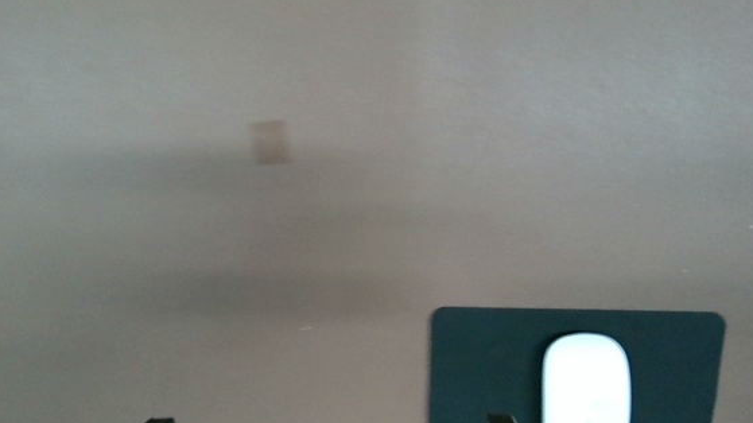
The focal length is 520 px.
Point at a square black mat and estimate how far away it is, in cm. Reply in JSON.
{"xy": [485, 369], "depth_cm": 38.0}
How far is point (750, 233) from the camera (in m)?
0.348
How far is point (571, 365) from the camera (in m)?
0.360
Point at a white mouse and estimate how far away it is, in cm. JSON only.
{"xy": [587, 403], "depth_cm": 36.1}
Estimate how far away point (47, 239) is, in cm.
38.5
